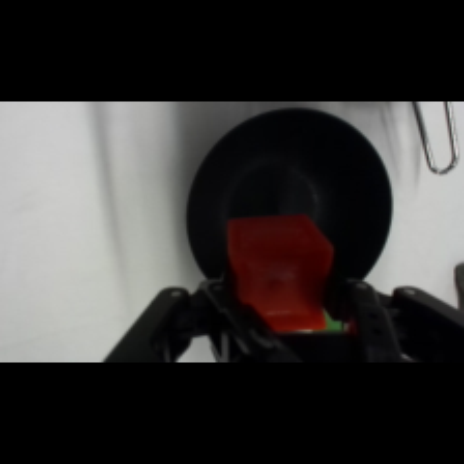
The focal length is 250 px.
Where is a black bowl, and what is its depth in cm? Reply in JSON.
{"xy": [315, 164], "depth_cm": 24.9}
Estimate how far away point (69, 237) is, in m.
0.262
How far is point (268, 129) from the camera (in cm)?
21.6
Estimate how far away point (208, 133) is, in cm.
25.0
